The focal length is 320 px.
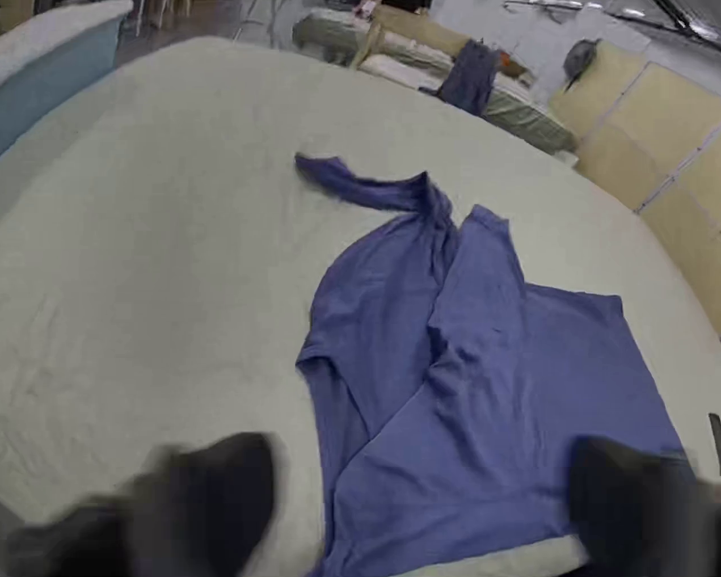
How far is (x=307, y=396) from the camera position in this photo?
27.4cm

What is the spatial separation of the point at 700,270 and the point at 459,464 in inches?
67.54

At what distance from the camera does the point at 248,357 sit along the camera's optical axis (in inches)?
11.06

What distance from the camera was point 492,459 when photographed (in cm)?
26.9

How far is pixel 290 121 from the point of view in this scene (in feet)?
1.80

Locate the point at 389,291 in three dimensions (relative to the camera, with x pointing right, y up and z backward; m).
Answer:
(0.033, -0.004, -0.362)

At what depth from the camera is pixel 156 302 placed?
0.927 feet

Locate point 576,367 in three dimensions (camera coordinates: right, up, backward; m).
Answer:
(0.296, -0.114, -0.371)

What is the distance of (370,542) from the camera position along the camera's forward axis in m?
0.20

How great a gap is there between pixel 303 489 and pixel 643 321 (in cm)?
71.8

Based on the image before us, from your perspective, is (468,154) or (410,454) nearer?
(410,454)

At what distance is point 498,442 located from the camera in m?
0.28

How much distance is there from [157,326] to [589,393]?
1.695 feet

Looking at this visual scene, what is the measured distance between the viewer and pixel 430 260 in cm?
41.6

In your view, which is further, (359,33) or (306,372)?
(359,33)

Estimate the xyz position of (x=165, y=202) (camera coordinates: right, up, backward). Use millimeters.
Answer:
(-248, 104, -355)

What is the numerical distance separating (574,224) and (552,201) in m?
0.09

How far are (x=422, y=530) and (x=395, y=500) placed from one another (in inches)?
1.45

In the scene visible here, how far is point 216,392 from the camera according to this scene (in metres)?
0.25

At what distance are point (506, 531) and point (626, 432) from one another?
0.26m

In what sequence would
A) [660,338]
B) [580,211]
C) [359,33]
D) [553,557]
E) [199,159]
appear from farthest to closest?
[359,33], [580,211], [660,338], [199,159], [553,557]

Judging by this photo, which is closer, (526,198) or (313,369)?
(313,369)

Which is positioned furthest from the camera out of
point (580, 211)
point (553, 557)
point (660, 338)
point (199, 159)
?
point (580, 211)
